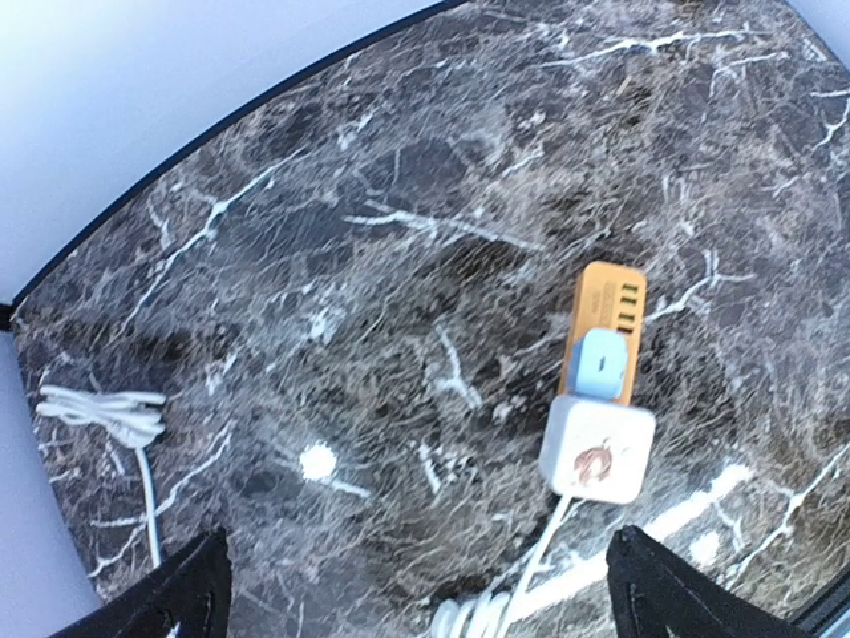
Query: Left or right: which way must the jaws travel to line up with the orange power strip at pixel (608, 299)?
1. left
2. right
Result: 2
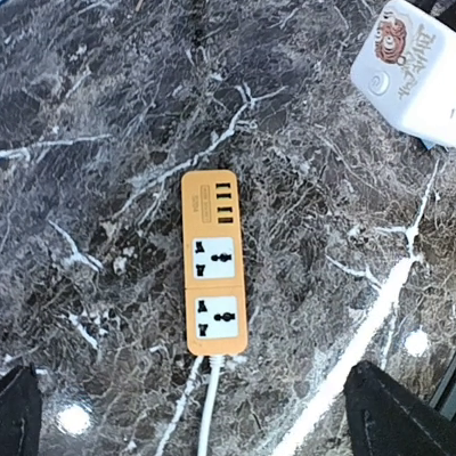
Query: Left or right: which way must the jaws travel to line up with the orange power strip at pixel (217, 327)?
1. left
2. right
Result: 2
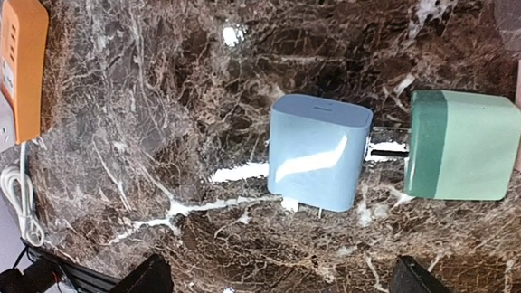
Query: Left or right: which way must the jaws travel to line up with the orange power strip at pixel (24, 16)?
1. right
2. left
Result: 2
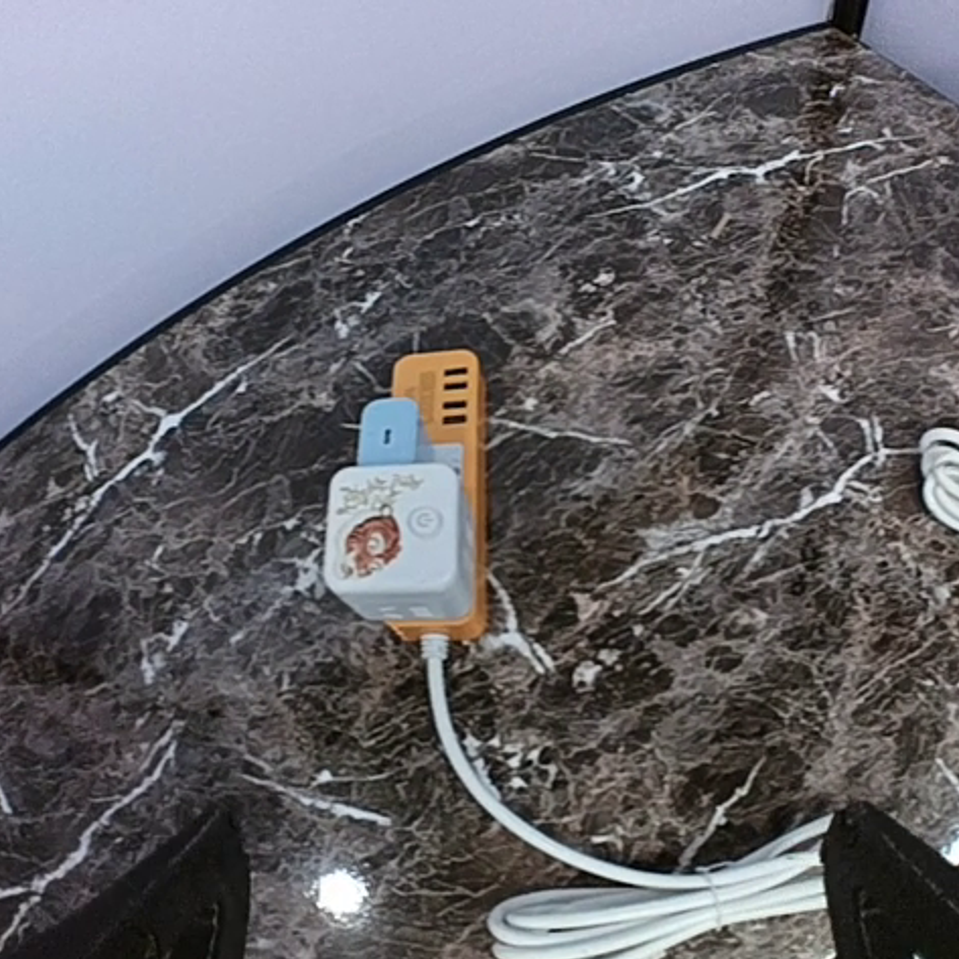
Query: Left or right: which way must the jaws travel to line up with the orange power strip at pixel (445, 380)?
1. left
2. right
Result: 1
